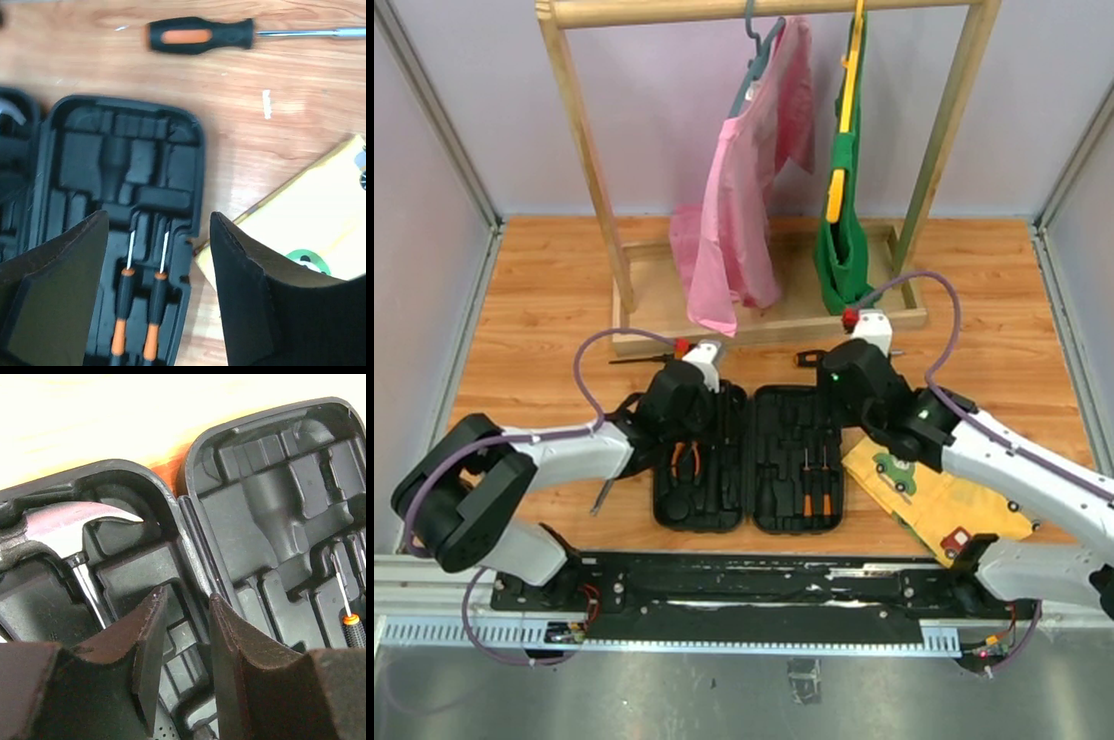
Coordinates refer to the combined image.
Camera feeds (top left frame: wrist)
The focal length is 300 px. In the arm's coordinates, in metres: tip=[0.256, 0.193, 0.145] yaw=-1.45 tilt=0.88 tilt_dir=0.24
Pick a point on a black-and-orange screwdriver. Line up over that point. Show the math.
Black-and-orange screwdriver: at (200, 36)
Where the gripper would land: (181, 203)
Error right in the image ≈ 0.016 m
Error up in the image ≈ 0.142 m
Image right, in the arm's axes = (cos(yaw), sin(yaw)) = (cos(-1.45), sin(-1.45)) = (0.121, -0.993)
Image up, in the arm's axes = (-sin(yaw), cos(yaw)) = (0.993, 0.121)
Move = error right · image right + error up · image up = 0.016 · (0.121, -0.993) + 0.142 · (0.993, 0.121) = (0.143, 0.001) m
Target = tip + move = (0.256, 0.193) + (0.143, 0.001) = (0.399, 0.194) m
Length of the move = √(0.143² + 0.001²) = 0.143 m
Already lined up (within 0.02 m)? 0.143 ≥ 0.02, so no
